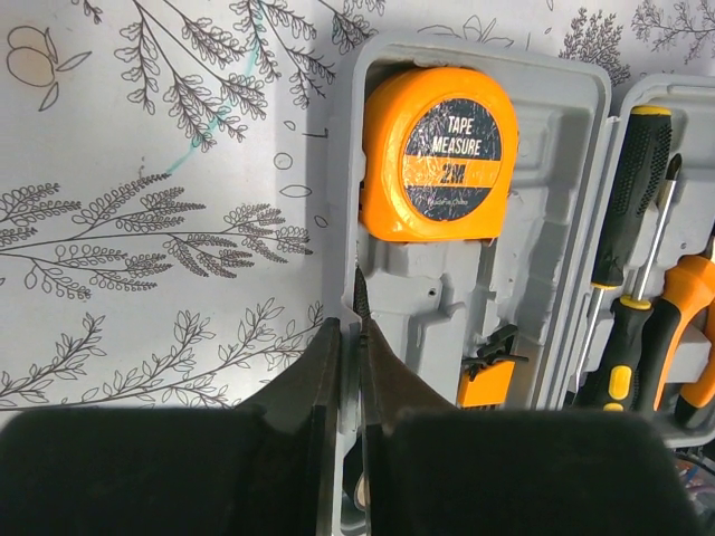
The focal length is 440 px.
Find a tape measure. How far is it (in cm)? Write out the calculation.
Pixel: (440, 136)
Edges: (436, 241), (443, 68)
Size in pixels = √((443 - 436)² + (241 - 68)²) = 173 px
Physical size ≈ 5.5 cm
Depth = focal length · physical size / size in pixels = 440 · 5.5 / 173 = 14.0 cm
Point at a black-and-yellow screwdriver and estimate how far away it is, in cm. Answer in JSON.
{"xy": [607, 390], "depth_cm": 23.6}
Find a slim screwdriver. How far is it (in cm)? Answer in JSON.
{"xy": [646, 142], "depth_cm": 19.6}
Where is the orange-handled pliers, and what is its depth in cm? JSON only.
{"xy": [688, 293], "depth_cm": 22.4}
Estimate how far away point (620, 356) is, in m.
0.231
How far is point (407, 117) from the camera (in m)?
0.131
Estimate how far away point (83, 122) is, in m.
0.114
